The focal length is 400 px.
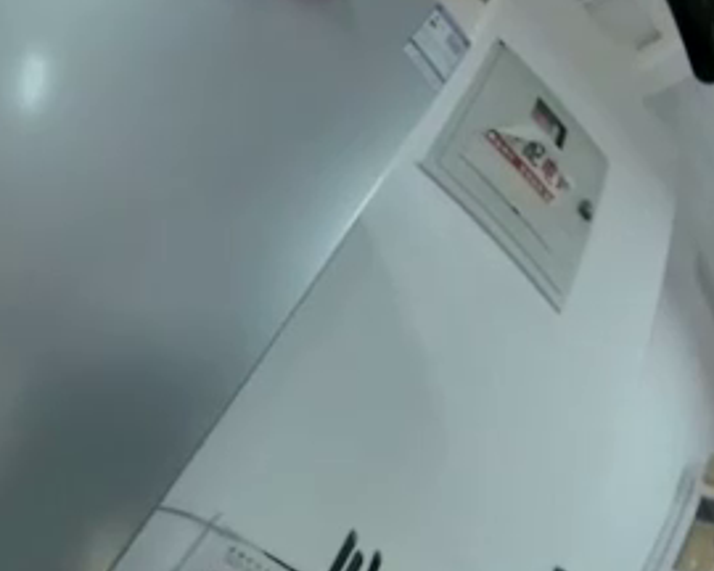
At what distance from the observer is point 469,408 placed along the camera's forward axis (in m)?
0.76

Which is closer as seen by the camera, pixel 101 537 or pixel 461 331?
pixel 101 537

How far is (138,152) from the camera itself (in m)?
0.26

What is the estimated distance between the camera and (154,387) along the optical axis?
257mm

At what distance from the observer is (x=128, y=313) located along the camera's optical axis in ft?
0.82

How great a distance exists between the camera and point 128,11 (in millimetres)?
261

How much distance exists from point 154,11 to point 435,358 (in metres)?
0.65

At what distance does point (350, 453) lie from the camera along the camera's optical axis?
0.64 metres

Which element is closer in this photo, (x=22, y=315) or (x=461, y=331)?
(x=22, y=315)

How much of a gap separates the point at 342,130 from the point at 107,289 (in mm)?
244

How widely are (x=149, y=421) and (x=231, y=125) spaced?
0.24 metres

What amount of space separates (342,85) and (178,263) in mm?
223

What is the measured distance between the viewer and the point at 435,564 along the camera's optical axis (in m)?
0.69

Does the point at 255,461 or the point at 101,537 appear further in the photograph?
the point at 255,461

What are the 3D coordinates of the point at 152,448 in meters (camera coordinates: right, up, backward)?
(-0.147, -0.120, -0.252)

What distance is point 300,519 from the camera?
586mm

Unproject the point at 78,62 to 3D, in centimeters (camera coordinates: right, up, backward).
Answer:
(-18.5, 18.0, -23.9)

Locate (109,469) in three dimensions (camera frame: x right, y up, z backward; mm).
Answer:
(-175, -133, -230)

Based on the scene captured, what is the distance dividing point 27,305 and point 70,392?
0.231ft

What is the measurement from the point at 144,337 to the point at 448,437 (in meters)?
0.63

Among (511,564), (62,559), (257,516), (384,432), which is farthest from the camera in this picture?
(511,564)

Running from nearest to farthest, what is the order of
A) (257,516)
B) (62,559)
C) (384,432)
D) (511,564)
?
1. (62,559)
2. (257,516)
3. (384,432)
4. (511,564)

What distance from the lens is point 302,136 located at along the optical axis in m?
0.34
